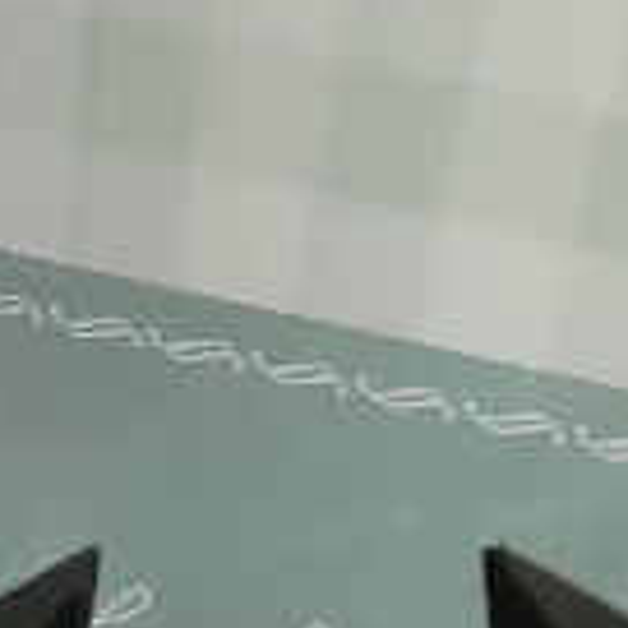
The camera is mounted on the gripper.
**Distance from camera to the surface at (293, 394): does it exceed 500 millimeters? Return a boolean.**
False

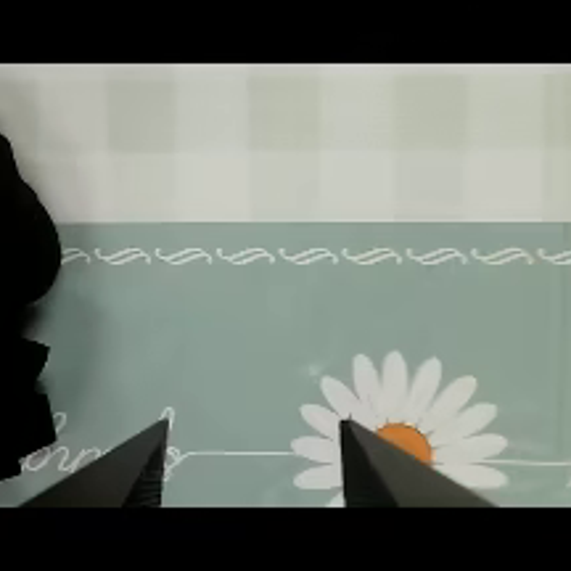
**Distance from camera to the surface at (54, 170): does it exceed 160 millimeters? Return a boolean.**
True

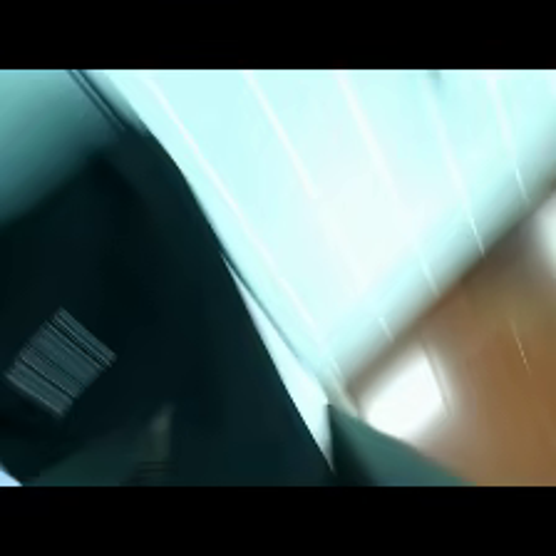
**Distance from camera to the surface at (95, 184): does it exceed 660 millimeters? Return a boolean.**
False

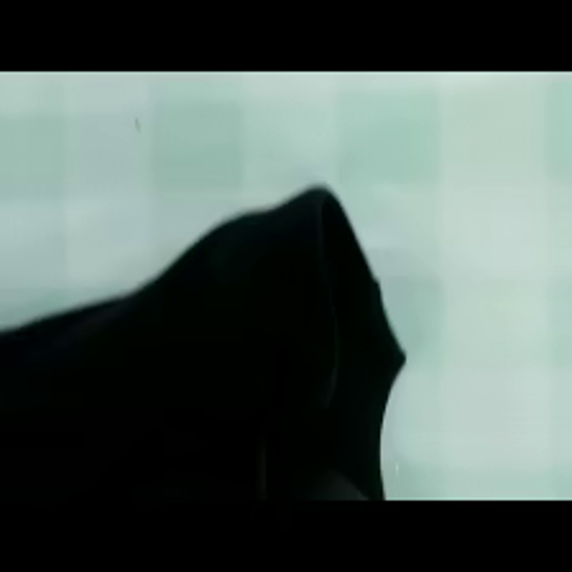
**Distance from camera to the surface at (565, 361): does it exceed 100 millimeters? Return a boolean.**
True

